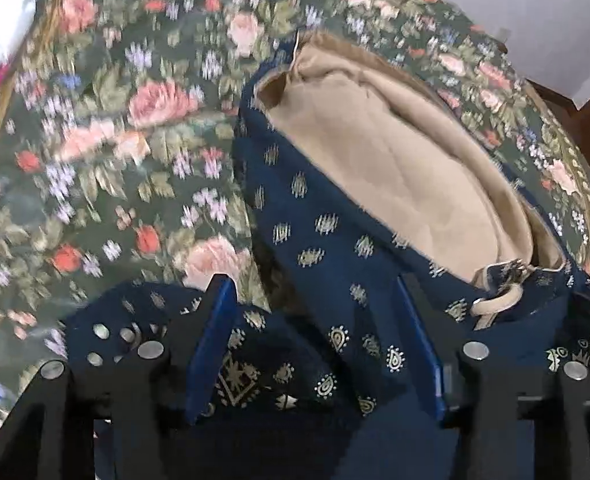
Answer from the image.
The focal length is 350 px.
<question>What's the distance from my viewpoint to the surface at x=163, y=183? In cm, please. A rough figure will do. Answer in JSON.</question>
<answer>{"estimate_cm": 23}</answer>
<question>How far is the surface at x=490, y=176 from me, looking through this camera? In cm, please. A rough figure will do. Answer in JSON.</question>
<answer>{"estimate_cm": 24}</answer>
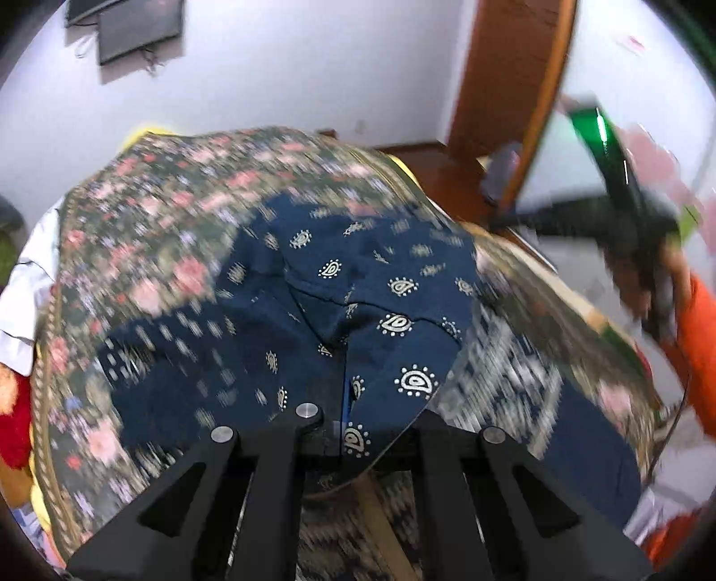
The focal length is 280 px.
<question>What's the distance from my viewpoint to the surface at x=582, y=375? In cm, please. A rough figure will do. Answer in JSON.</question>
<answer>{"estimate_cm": 23}</answer>
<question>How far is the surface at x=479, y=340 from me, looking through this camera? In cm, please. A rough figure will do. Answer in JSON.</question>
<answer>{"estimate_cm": 25}</answer>
